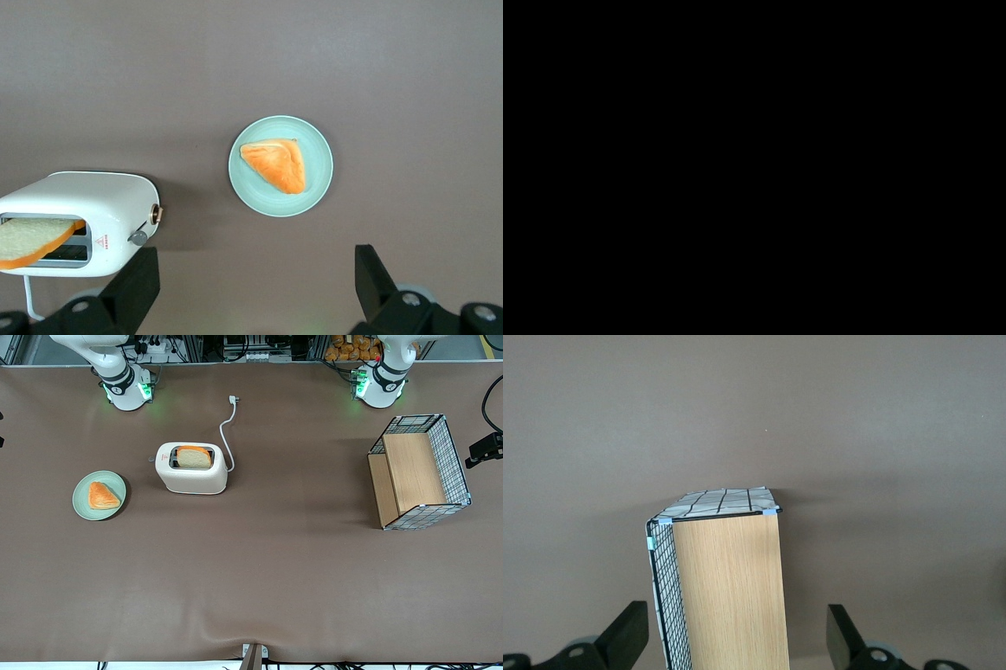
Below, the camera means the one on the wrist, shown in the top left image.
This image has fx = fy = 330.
[INFO] the toaster button located at x=137, y=238 forward offset from fingertips along the gripper's axis (cm): 35
[INFO] the toaster button located at x=137, y=238 left-right relation to gripper: left
